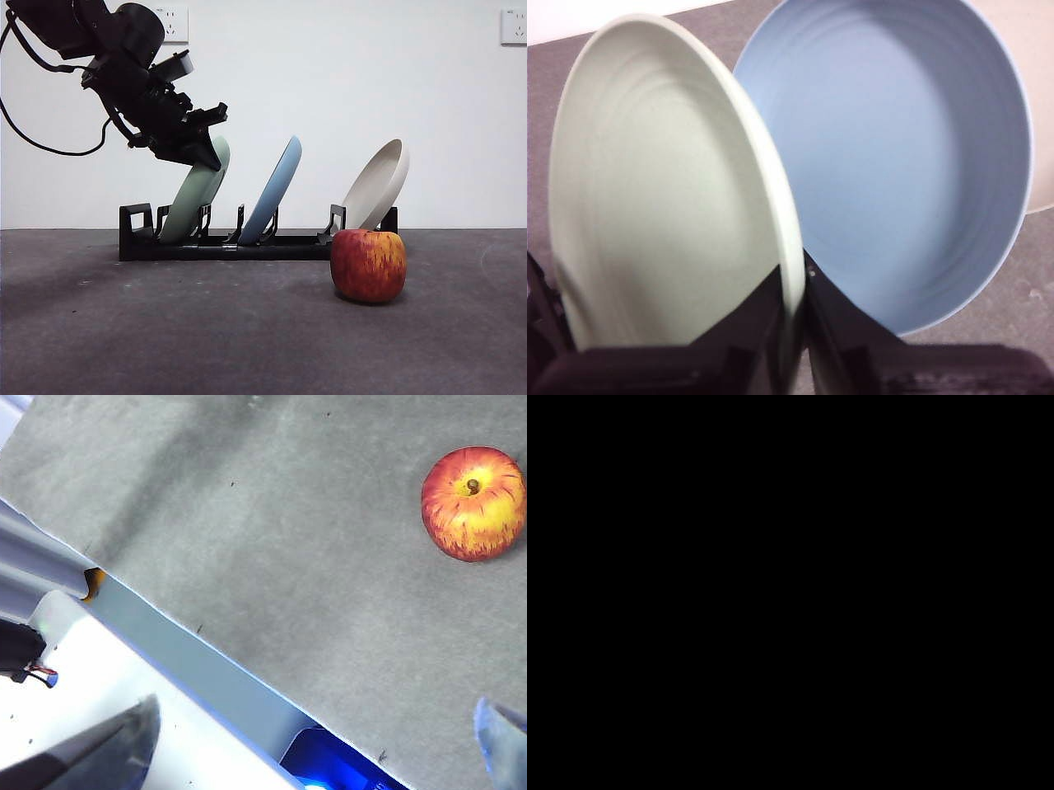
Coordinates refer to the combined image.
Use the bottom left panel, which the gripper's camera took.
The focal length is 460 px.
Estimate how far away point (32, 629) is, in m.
0.544
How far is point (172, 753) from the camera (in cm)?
41.8
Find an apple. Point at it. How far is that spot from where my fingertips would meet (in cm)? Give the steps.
Where the fingertips would meet: at (320, 711), depth ≈ 13.4 cm
Apple: at (475, 502), depth ≈ 29.7 cm
Forward = object depth − fingertip depth = 29.7 − 13.4 = 16.3 cm
Right of the fingertips ≈ 9.9 cm
Down from the fingertips ≈ -10.3 cm
Straight-line distance = √(forward² + right² + down²) = √(16.3² + 9.9² + (-10.3)²) = 21.7 cm
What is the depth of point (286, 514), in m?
0.445
